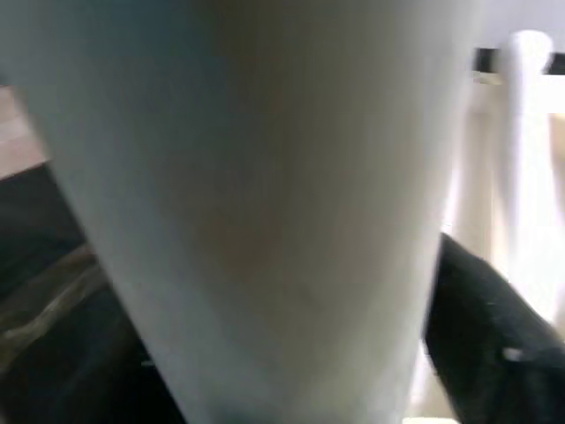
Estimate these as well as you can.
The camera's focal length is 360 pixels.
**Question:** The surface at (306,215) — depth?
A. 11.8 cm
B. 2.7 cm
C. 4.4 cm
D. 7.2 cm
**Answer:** C. 4.4 cm

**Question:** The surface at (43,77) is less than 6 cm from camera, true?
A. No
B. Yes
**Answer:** B. Yes

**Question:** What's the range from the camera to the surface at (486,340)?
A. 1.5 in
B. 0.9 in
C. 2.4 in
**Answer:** C. 2.4 in

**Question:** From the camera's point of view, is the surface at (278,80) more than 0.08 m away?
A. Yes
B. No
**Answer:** B. No

